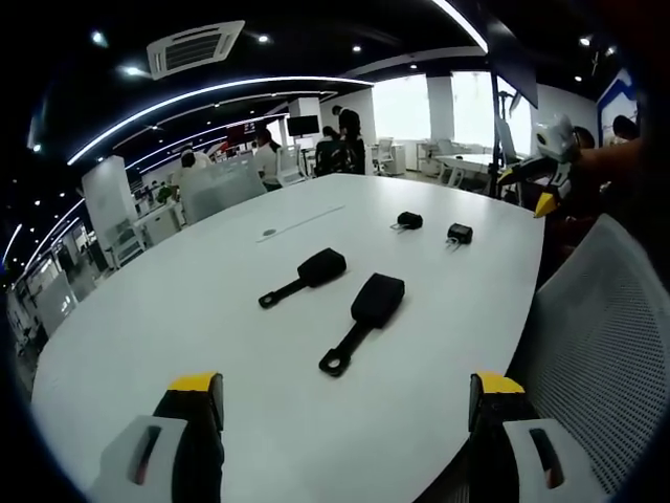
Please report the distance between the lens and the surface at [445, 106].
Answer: 345.6 cm
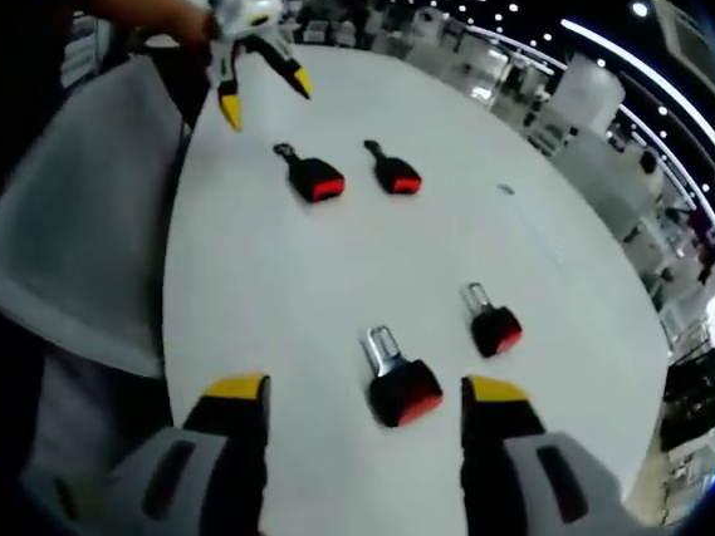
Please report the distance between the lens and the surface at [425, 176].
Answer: 42.2 cm
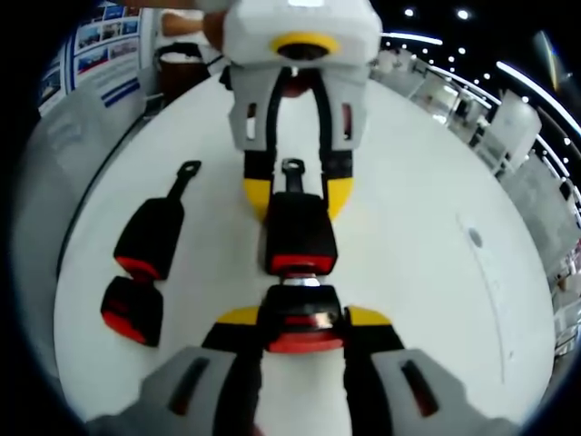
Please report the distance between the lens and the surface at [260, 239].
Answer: 16.4 cm
